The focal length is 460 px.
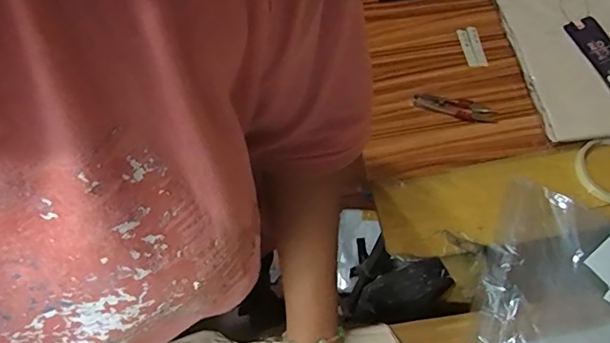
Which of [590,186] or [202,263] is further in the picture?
[590,186]

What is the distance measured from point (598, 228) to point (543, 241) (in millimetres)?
67

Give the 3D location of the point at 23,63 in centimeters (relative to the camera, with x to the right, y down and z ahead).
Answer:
(-8.6, -3.3, 14.2)

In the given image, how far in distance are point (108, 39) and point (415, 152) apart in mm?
445

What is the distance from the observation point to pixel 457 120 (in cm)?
56.9

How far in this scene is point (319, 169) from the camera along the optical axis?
0.381 meters

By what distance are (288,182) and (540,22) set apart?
1.440ft

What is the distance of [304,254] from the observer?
39.9cm

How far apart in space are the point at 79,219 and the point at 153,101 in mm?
56

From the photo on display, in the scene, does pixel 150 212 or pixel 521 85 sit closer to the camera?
pixel 150 212

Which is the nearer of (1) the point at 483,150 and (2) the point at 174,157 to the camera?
(2) the point at 174,157

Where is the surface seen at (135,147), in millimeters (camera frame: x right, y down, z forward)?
(-66, -9, 182)

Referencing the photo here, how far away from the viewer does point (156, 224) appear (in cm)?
20.7

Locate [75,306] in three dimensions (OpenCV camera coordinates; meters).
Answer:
(-0.108, 0.063, 0.219)

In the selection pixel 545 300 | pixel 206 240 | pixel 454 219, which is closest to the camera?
pixel 206 240

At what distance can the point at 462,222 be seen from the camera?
0.513m

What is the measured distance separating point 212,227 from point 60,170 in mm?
78

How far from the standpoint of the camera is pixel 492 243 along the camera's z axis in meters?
0.497

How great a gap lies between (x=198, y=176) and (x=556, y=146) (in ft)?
1.611

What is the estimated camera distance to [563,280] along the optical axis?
0.475 m

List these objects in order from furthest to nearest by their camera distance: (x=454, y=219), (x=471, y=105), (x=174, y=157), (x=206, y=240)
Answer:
(x=471, y=105) → (x=454, y=219) → (x=206, y=240) → (x=174, y=157)

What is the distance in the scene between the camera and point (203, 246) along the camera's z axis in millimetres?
231

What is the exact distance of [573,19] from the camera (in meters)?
0.598
